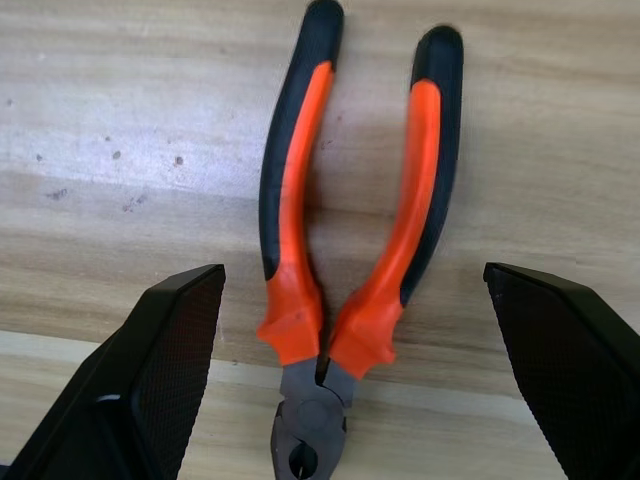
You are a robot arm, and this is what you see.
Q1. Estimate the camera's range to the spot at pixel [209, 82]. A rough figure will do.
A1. 5 inches

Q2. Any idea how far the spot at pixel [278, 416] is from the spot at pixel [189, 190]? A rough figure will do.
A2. 3 inches

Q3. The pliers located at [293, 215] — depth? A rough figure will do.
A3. 4 inches

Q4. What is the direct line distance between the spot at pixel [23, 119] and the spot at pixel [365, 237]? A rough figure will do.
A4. 4 inches

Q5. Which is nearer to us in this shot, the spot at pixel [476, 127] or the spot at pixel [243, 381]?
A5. The spot at pixel [476, 127]

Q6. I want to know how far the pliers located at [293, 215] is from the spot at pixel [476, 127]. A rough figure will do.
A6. 2 inches

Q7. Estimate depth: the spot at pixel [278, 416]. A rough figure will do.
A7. 5 inches

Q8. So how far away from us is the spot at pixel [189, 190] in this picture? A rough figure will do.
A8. 5 inches

